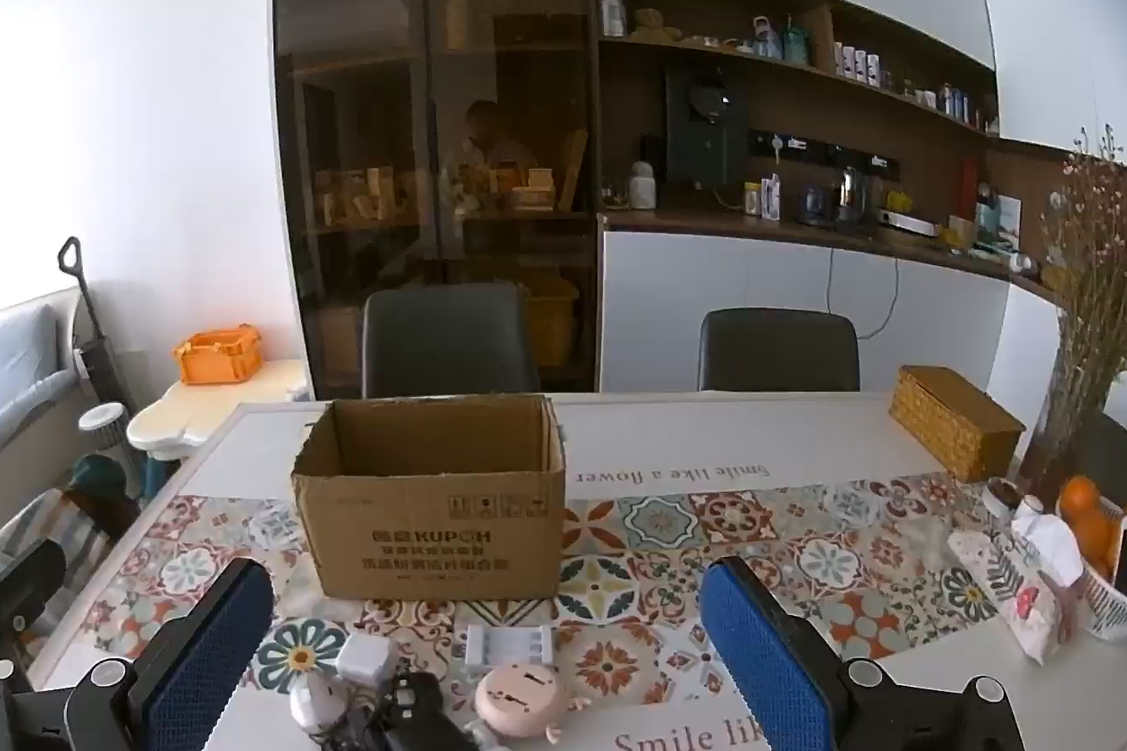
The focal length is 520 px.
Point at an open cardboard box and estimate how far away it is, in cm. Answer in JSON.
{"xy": [432, 501], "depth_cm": 41.8}
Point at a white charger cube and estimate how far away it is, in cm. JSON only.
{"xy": [367, 659], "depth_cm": 38.9}
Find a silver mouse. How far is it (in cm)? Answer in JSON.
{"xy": [318, 704], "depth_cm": 34.7}
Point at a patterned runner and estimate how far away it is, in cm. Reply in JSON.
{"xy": [732, 535], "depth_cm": 53.6}
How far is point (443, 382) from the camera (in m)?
1.173
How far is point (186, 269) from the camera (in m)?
1.701
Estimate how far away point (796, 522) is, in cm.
54.2
